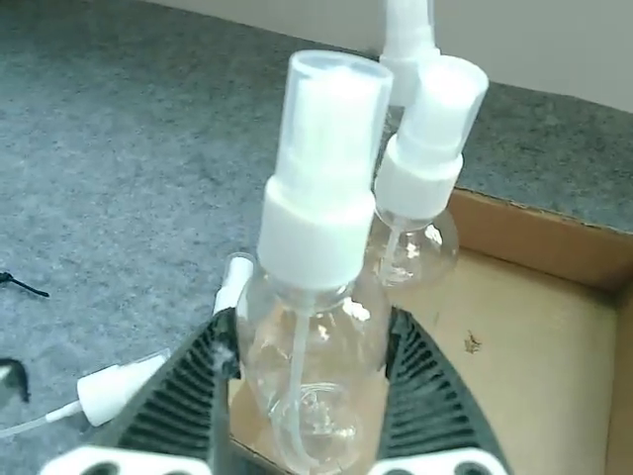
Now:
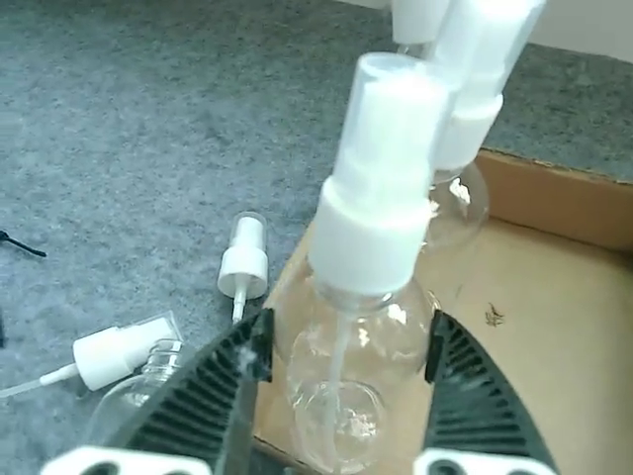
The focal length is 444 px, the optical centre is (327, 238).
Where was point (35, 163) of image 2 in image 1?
[36, 205]
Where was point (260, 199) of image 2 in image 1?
[250, 238]
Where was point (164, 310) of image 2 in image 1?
[161, 347]
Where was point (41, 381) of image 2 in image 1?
[46, 418]
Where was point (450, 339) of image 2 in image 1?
on the gripper
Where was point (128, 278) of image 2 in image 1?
[126, 316]
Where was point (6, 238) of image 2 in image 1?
[10, 279]
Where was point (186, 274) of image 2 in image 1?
[181, 312]
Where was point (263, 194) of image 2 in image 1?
[253, 233]
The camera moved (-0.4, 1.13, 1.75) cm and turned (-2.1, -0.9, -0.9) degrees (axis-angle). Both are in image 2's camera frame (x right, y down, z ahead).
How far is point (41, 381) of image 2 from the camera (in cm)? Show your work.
Same point in image 1: (46, 418)
Lens distortion: small
Corrected for the turn = (46, 418) rotated by (2.1, 0.9, 0.9) degrees = (57, 393)
Disparity in x = 57 − 41 = 16 px
Pixels from centre = 57 − 327 = -270 px
Depth = (focal length × move right − pixels from centre × move ahead) ÷ disparity = (444 × (-0.4) − (-270) × 1.75) ÷ 16 = (-177.6 − (-472.5)) ÷ 16 = 294.9 ÷ 16 = 18.4 cm
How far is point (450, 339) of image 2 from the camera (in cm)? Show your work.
Same point in image 1: it moves with the camera, so can't triangulate
Estimated depth ≈ 10.5 cm
